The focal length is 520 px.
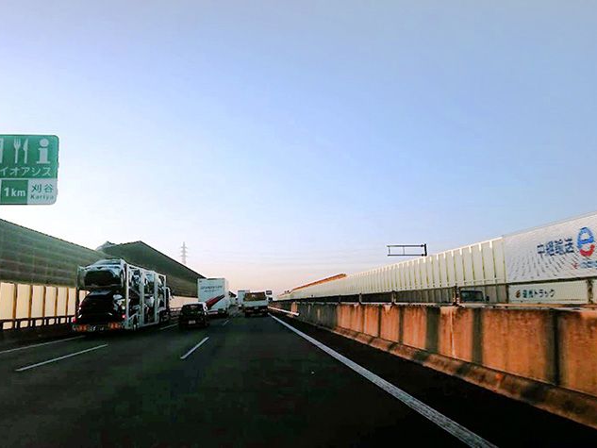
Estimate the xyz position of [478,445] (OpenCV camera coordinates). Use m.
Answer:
(1.78, 2.19, 5.16)

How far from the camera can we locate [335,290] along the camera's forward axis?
55.7 meters

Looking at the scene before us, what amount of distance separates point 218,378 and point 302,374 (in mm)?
1678

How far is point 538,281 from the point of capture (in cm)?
798

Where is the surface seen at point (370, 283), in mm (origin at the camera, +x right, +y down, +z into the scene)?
(5746, 4764, 41837)

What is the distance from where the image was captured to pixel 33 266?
29.0 meters

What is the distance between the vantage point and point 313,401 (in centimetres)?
775

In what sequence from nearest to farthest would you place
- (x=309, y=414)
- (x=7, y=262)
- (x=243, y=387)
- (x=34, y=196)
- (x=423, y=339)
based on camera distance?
1. (x=309, y=414)
2. (x=243, y=387)
3. (x=423, y=339)
4. (x=34, y=196)
5. (x=7, y=262)

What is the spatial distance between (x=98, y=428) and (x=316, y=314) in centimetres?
2575

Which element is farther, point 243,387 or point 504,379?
point 243,387

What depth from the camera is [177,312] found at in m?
69.0

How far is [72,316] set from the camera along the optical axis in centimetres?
3045

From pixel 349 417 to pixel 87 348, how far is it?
14.3 m

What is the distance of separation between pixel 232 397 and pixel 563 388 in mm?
4687

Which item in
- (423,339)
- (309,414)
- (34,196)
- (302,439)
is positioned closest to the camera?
(302,439)

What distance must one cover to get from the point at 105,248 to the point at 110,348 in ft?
168

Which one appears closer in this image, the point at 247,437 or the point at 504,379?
the point at 247,437

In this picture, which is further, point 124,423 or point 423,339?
point 423,339

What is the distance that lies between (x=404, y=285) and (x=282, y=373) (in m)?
23.8

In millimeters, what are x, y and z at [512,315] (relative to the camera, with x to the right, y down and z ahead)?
(3201, 1368, 7805)

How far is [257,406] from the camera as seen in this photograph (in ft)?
24.3

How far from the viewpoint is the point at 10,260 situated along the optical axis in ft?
86.1

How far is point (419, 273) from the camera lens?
103ft
